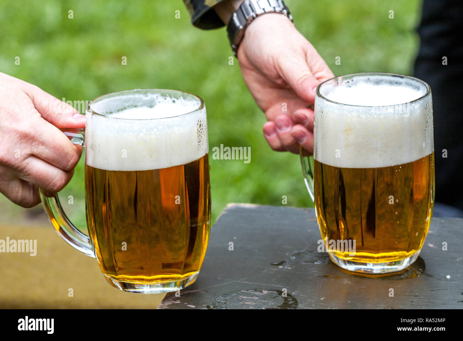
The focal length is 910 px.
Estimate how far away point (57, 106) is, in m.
0.706
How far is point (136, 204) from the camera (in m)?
0.650
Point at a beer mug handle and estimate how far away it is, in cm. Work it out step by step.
Pixel: (59, 212)
Endpoints: (66, 129), (70, 245)
Size in pixels = √((70 − 66)² + (245 − 129)²) = 116 px
Actual size ≈ 9.2 cm
Distance = focal length × actual size / size in pixels = 910 × 9.2 / 116 = 72.2 cm
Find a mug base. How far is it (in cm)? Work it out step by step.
Pixel: (152, 286)
Endpoints: (110, 284), (194, 281)
Size in pixels = √((194 − 110)² + (284 − 281)²) = 84 px
Actual size ≈ 6.3 cm
Distance = focal length × actual size / size in pixels = 910 × 6.3 / 84 = 68.2 cm
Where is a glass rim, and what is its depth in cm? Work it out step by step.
Pixel: (144, 89)
Endpoints: (87, 105), (203, 101)
Size in pixels = √((203 − 87)² + (105 − 101)²) = 116 px
Actual size ≈ 8.7 cm
Distance = focal length × actual size / size in pixels = 910 × 8.7 / 116 = 68.2 cm
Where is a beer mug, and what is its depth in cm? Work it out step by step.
Pixel: (143, 189)
Endpoints: (140, 293), (145, 89)
Size in pixels = √((145 − 140)² + (293 − 89)²) = 204 px
Actual size ≈ 14.8 cm
Distance = focal length × actual size / size in pixels = 910 × 14.8 / 204 = 66.0 cm
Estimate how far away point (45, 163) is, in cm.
69.7
